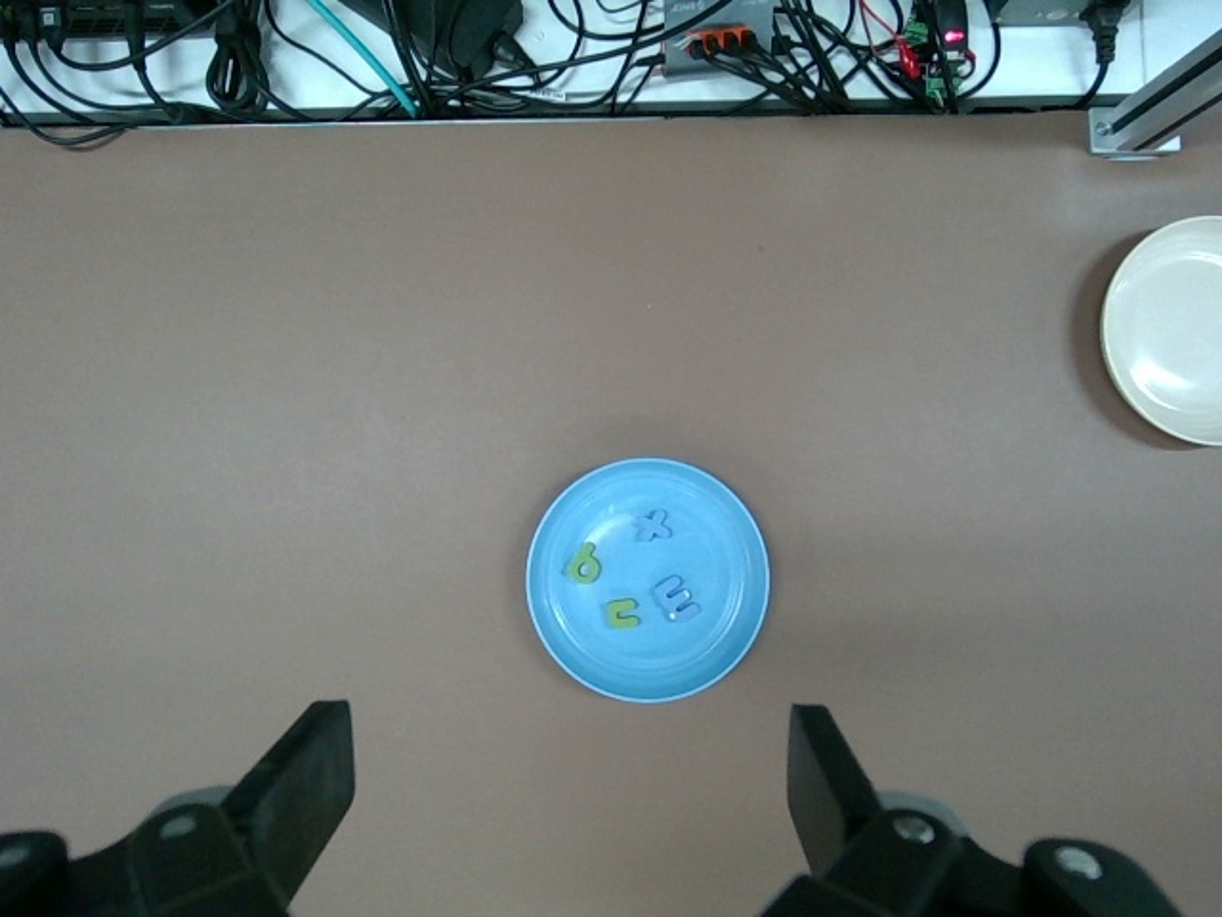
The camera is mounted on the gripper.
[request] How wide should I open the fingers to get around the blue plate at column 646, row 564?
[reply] 19.9 centimetres
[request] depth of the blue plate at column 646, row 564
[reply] 62.8 centimetres
